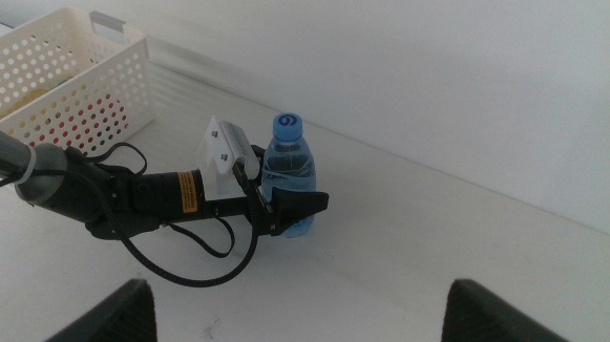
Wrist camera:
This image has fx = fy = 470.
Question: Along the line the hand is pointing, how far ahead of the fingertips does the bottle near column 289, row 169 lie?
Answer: 378mm

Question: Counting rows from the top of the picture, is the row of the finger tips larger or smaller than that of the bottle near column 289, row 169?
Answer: larger

